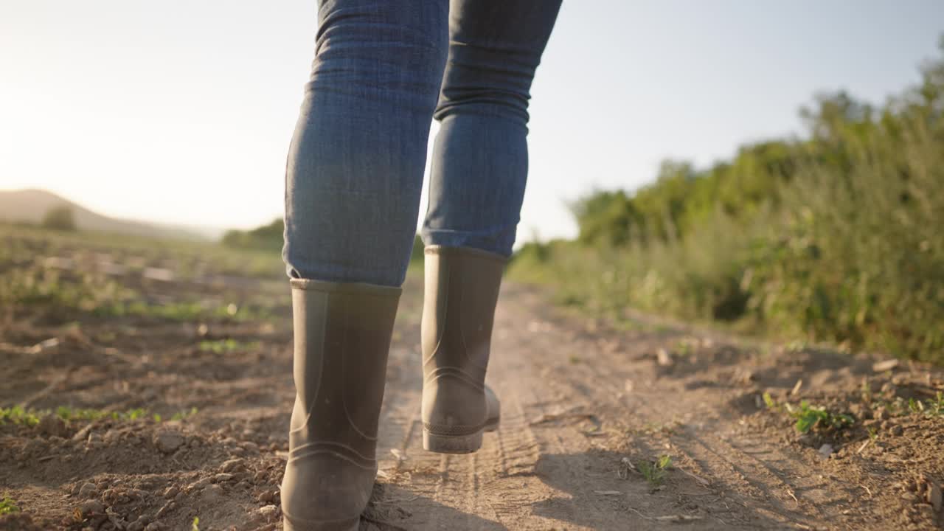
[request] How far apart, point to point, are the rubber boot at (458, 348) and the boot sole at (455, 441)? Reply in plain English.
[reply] The Euclidean distance from the rubber boot at (458, 348) to the boot sole at (455, 441) measures 12.6 centimetres.
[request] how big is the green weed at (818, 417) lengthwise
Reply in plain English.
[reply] Measured end to end, the green weed at (818, 417) is approximately 10.3 centimetres.
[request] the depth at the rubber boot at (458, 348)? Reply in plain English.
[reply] Judging by eye, the rubber boot at (458, 348) is 90.0 centimetres from the camera.
